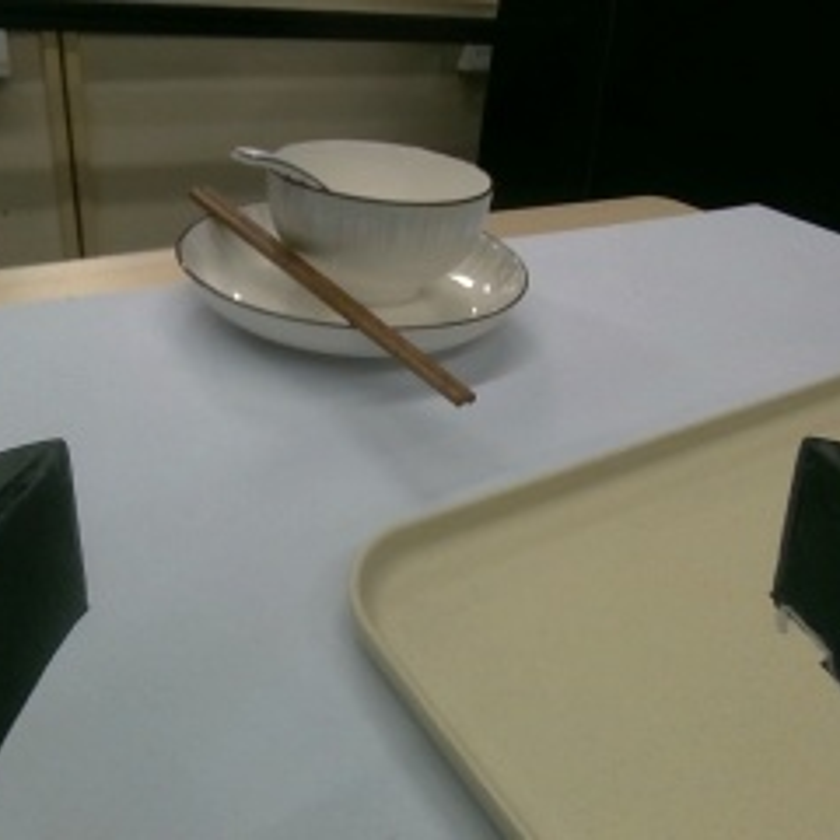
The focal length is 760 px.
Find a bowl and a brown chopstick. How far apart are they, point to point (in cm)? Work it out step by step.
Bowl: pixel (386, 229), depth ~ 34.4 cm
Brown chopstick: pixel (257, 236), depth ~ 36.5 cm
Offset in the image plane ~ 6.1 cm
Depth offset = 36.5 - 34.4 = 2.1 cm
Straight-line distance = sqrt(offset in the image plane**2 + depth offset**2) = sqrt(6.1**2 + 2.1**2) = 6.5 cm
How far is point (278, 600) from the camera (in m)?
0.228
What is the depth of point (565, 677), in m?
0.208
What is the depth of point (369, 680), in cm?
20.7
